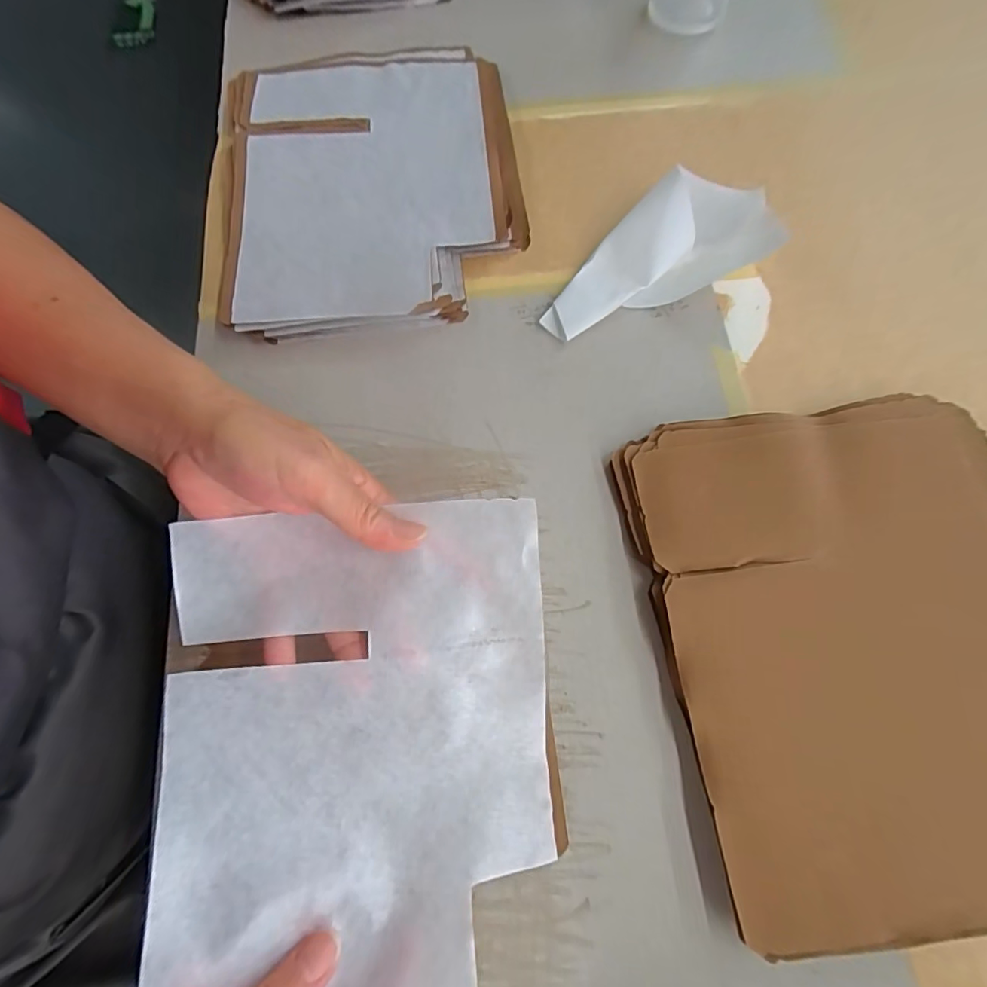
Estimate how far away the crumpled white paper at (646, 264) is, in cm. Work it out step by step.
Edges: (539, 320), (771, 209)
Physical span ≈ 18.4 cm
Apparent span = √((771 - 539)² + (320 - 209)²) = 257 px
Focal length ≈ 490 px
Depth = focal length × physical span / apparent span = 490 × 18.4 / 257 = 35.1 cm
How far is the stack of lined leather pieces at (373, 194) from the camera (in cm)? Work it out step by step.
Edges: (226, 212), (527, 212)
Physical span ≈ 22.8 cm
Apparent span = 527 - 226 = 301 px
Depth = focal length × physical span / apparent span = 490 × 22.8 / 301 = 37.1 cm
